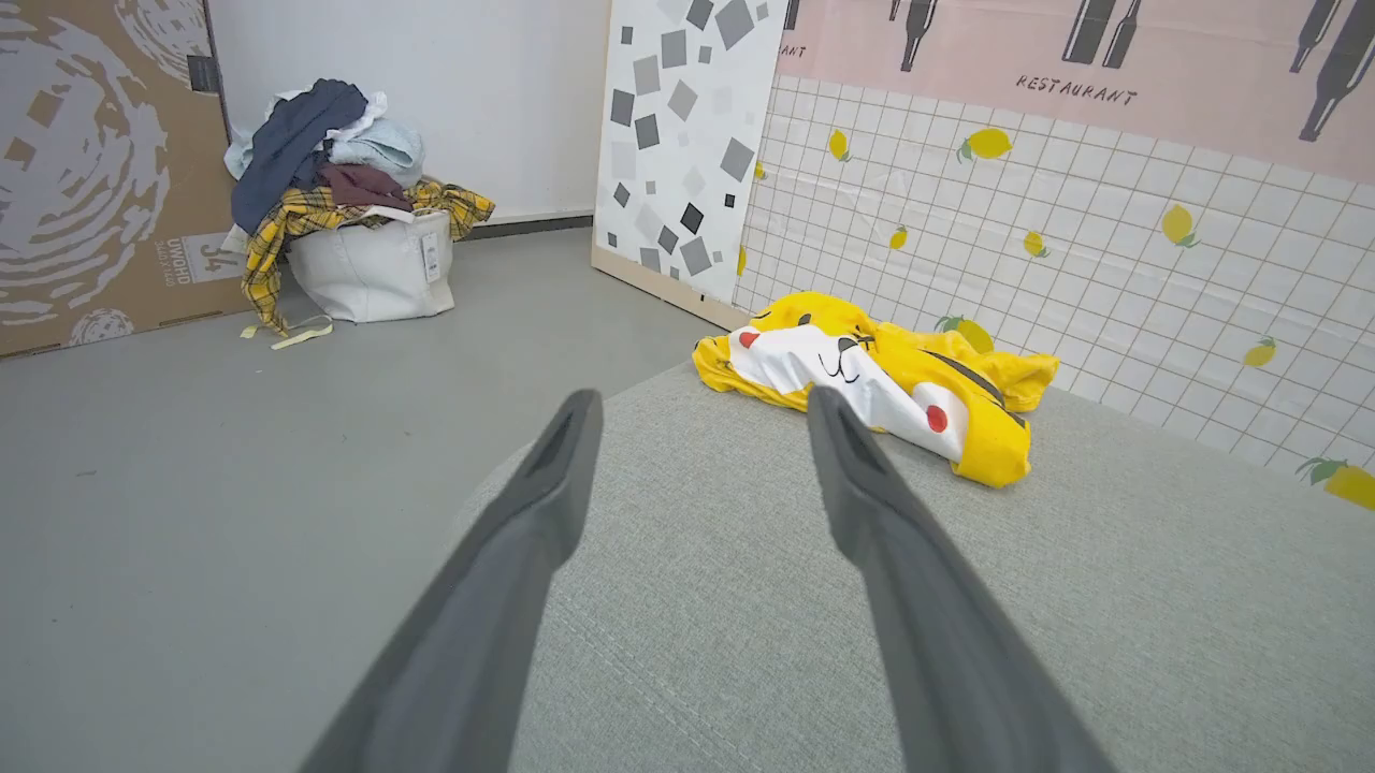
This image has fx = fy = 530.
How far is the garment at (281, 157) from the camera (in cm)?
107.2
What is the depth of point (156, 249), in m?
1.012
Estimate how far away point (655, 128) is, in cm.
135.1
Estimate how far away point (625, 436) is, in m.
0.370
